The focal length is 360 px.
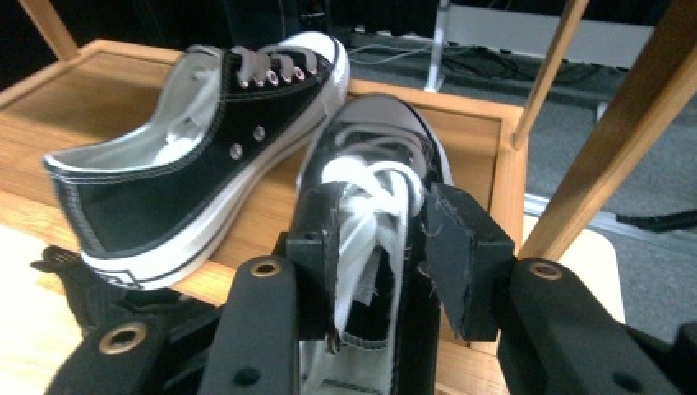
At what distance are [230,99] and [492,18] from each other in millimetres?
1492

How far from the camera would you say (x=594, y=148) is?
0.107 m

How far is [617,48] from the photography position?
52.45 inches

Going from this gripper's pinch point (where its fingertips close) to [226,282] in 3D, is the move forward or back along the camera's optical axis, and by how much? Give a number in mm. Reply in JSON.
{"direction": "forward", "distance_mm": 81}

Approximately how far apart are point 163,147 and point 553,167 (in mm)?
1460

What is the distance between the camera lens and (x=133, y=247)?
170 millimetres

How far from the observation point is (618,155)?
3.66 inches

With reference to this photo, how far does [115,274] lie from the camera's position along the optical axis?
176 millimetres

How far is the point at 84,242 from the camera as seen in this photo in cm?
16.5

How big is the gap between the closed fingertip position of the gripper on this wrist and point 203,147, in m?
0.114

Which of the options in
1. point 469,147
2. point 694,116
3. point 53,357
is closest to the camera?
point 469,147

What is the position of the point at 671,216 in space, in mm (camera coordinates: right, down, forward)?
(1003, 61, 1100)

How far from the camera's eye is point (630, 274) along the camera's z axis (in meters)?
1.054

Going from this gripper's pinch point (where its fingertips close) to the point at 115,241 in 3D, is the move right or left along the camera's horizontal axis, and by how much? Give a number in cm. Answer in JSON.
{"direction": "left", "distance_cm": 11.7}

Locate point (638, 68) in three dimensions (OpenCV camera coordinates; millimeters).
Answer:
(76, -34, 93)

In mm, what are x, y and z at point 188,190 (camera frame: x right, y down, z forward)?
(-81, -3, 182)

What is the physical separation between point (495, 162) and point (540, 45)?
57.67 inches

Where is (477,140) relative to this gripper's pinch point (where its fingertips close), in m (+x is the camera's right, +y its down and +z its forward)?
(0.090, -0.049, 0.160)

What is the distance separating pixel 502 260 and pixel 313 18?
5.925 ft

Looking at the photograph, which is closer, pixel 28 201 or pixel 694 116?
pixel 28 201

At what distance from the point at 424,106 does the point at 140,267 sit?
23.8 centimetres

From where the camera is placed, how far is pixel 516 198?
0.747ft

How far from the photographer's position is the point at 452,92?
163.0 centimetres

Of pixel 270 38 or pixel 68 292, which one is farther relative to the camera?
pixel 270 38

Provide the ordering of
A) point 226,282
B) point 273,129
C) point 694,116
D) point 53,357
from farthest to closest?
point 694,116
point 53,357
point 273,129
point 226,282

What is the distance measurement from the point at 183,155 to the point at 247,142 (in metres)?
0.044

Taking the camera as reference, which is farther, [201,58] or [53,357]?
[53,357]
